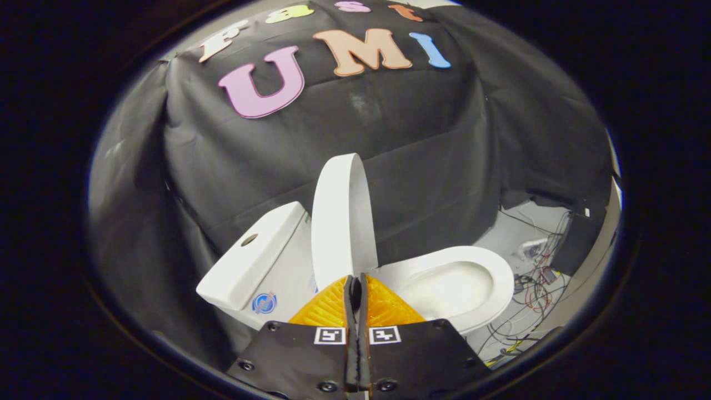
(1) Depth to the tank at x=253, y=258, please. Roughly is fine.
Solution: About 24 cm.
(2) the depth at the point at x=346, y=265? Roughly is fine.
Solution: 13 cm.
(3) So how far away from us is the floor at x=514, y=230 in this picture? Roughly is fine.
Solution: Its depth is about 79 cm.
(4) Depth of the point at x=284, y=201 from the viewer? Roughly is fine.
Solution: Depth: 61 cm.
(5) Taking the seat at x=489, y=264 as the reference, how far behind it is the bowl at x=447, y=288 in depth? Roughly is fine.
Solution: Roughly 11 cm farther from the camera.
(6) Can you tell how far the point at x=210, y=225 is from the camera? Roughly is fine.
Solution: I'd estimate 53 cm.
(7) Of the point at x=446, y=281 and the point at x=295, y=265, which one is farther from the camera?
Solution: My answer is the point at x=446, y=281.
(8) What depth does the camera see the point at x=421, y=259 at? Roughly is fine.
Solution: Close to 50 cm.
